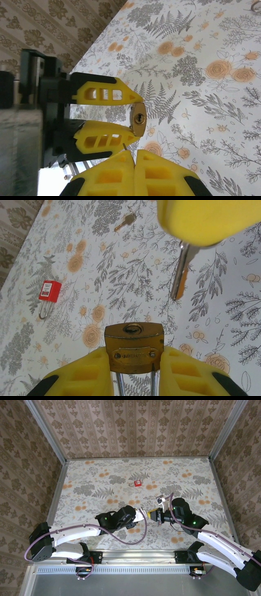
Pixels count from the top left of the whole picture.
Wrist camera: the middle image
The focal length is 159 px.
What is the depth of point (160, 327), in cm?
8.1
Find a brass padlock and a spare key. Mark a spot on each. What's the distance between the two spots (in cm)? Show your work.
Brass padlock: at (134, 349), depth ≈ 7.8 cm
Spare key: at (125, 221), depth ≈ 32.4 cm
Offset across the image ≈ 18.3 cm
Depth offset = 32.4 - 7.8 = 24.6 cm
Straight-line distance = √(offset across the image² + depth offset²) = √(18.3² + 24.6²) = 30.7 cm
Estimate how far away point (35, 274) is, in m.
0.42
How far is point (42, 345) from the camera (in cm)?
33.6
